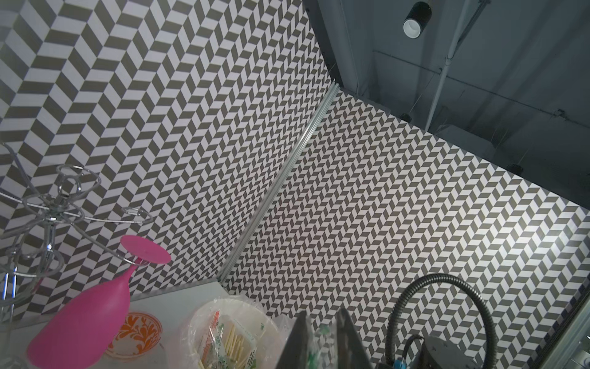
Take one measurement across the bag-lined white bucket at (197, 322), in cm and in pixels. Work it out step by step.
Actual span ≈ 18.9 cm
Edges: (178, 332), (279, 332)
Span in pixels = 279 − 178 = 101 px
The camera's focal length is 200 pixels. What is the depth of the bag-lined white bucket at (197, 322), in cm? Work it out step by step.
Distance = focal length × actual span / span in pixels = 200 × 18.9 / 101 = 37.4 cm
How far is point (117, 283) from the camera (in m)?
0.327
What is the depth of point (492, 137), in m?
2.414
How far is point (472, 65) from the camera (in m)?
1.866
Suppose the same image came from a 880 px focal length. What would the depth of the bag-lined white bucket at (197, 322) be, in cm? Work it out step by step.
Distance = focal length × actual span / span in pixels = 880 × 18.9 / 101 = 164.7 cm
